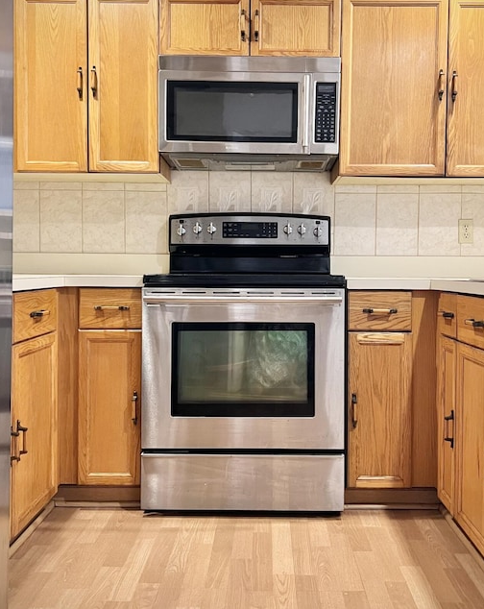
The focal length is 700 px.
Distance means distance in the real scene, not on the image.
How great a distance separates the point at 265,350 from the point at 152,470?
614mm

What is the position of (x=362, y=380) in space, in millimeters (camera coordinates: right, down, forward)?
(456, 289, 2616)

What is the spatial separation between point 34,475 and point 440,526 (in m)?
1.41

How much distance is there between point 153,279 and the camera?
2.59 metres

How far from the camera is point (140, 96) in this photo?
278cm

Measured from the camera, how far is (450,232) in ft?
10.2

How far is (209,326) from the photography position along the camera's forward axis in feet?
8.56

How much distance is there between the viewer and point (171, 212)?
3127 millimetres

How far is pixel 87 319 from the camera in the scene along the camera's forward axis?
2655 millimetres

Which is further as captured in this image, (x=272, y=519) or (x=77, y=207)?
(x=77, y=207)

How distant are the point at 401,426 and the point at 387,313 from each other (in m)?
0.43

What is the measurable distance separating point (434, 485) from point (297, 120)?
4.97 ft

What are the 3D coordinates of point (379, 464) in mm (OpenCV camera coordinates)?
(523, 607, 2621)

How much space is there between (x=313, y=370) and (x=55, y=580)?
1130 mm

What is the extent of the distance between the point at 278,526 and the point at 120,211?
60.5 inches

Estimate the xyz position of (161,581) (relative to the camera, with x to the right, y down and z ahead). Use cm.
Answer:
(-23, 79, 200)

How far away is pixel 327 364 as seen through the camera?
2578mm

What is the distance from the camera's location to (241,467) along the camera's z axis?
8.49 feet

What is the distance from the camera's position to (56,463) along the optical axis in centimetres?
260

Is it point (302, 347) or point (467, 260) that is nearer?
point (302, 347)

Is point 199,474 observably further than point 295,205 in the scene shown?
No
